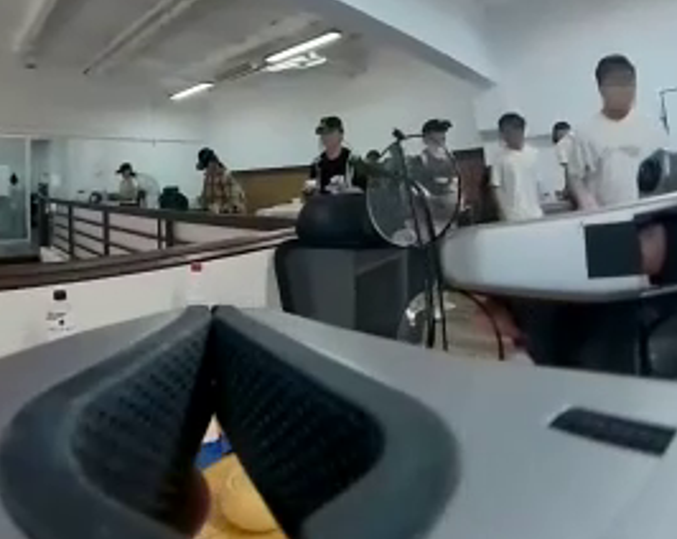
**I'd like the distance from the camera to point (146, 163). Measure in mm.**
It's 4657 mm away.

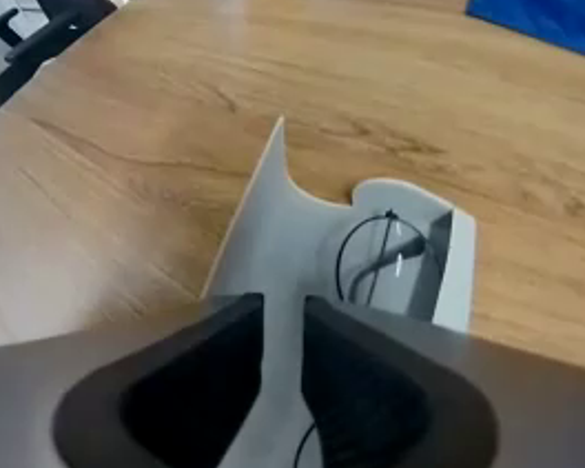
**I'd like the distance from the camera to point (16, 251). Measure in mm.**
It's 194 mm away.

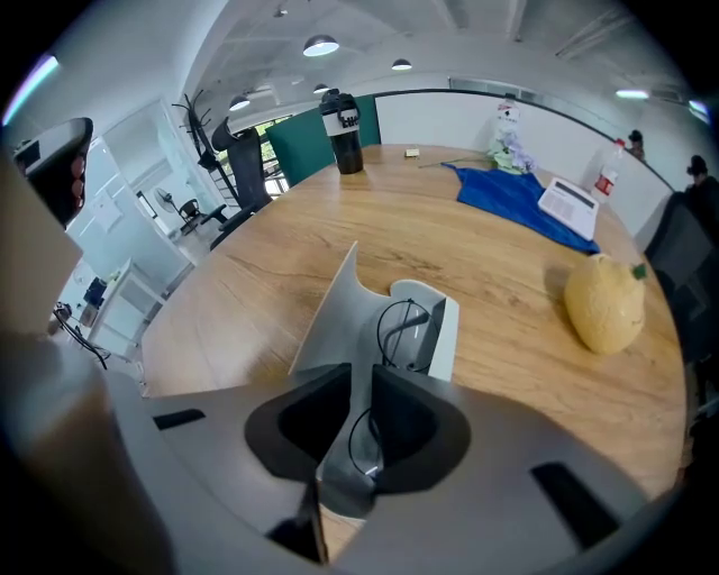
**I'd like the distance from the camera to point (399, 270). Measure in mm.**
It's 178 mm away.

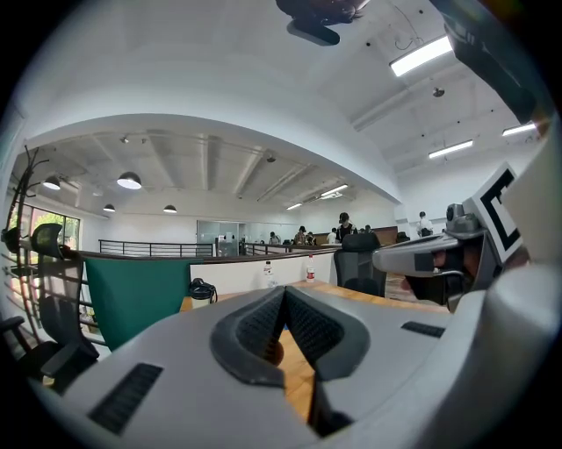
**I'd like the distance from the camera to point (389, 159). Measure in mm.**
It's 3071 mm away.

